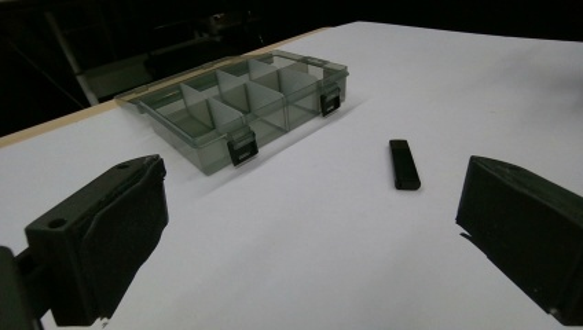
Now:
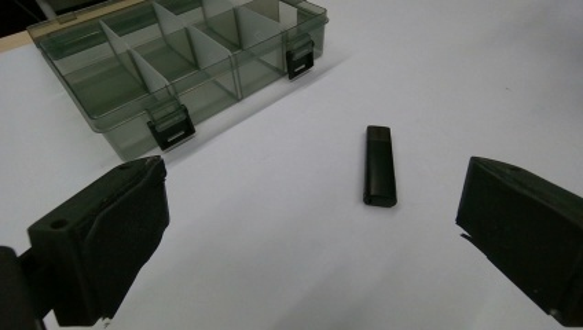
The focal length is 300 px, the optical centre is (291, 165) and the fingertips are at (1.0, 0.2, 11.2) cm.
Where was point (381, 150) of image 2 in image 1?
[403, 153]
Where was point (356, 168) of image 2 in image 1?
[385, 168]
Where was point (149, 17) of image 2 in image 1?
[211, 81]
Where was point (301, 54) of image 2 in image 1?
[331, 97]
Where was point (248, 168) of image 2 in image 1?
[302, 174]
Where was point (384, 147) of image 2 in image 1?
[405, 152]
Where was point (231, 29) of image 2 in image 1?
[274, 85]
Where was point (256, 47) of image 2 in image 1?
[295, 94]
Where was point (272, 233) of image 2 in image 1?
[329, 211]
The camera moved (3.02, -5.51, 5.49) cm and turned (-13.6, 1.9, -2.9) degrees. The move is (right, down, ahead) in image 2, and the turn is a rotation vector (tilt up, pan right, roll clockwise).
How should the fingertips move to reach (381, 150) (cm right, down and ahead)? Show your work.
In image 1: (403, 153)
Lens distortion: small
Without the rotation = (403, 153) rotated by (13.6, -1.9, 2.9) degrees = (398, 86)
Shift in y = 86 - 150 = -64 px
Pixels from centre = 86 - 165 = -79 px
Depth = (focal length · move down - pixels from centre · move ahead) / shift = (300 · (-5.51) - (-79) · 5.49) / (-64) = (-1653 - (-433.71)) / (-64) = -1219.29 / (-64) = 19.1 cm
Right of the camera = (x - centre x) · depth / focal length = (381 - 291) · 19.1 / 300 = 5.7 cm
Down from the camera = (y - centre y) · depth / focal length = (150 - 165) · 19.1 / 300 = -1.0 cm
Offset = (right, down, depth) - fingertips = (5.7, -1.0, 19.1) - (1.0, 0.2, 11.2) = (4.7, -1.2, 7.9) cm
Is that point where the fingertips would close? no
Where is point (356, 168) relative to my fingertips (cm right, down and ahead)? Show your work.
In image 1: (385, 168)
Lens distortion: small
Without the rotation = (385, 168) rotated by (13.6, -1.9, 2.9) degrees = (378, 101)
Shift in y = 101 - 168 = -67 px
Pixels from centre = 101 - 165 = -64 px
Depth = (focal length · move down - pixels from centre · move ahead) / shift = (300 · (-5.51) - (-64) · 5.49) / (-67) = (-1653 - (-351.36)) / (-67) = -1301.64 / (-67) = 19.4 cm
Right of the camera = (x - centre x) · depth / focal length = (356 - 291) · 19.4 / 300 = 4.2 cm
Down from the camera = (y - centre y) · depth / focal length = (168 - 165) · 19.4 / 300 = 0.2 cm
Offset = (right, down, depth) - fingertips = (4.2, 0.2, 19.4) - (1.0, 0.2, 11.2) = (3.2, 0.0, 8.2) cm
Is that point where the fingertips would close? no
